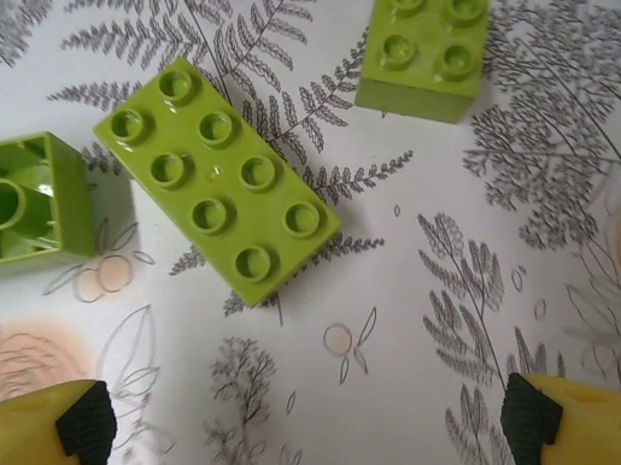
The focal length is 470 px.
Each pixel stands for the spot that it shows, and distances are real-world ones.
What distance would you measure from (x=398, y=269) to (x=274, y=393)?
49 mm

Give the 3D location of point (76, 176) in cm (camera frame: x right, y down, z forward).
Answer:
(-6.5, -1.6, 13.0)

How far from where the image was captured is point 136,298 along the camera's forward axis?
0.439ft

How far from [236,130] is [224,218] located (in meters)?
0.02

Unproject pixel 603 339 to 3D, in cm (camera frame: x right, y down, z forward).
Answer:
(8.3, 3.0, 13.4)

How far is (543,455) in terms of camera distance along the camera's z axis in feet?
0.27

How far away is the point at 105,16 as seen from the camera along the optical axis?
0.482ft

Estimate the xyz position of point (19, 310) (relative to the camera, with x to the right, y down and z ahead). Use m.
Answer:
(-0.083, 0.022, 0.133)

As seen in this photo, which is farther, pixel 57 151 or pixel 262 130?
pixel 262 130

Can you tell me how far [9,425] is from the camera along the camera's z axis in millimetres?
71

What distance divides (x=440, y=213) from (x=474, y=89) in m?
0.04

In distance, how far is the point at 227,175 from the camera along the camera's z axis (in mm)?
119

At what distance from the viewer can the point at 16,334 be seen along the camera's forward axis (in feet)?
0.43

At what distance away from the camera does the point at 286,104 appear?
0.14m

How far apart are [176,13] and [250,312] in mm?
97

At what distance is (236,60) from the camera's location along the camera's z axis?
145 mm

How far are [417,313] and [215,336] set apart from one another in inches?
2.26

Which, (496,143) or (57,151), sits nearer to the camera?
(57,151)

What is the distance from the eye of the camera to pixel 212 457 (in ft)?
0.42

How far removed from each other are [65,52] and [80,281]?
0.07m
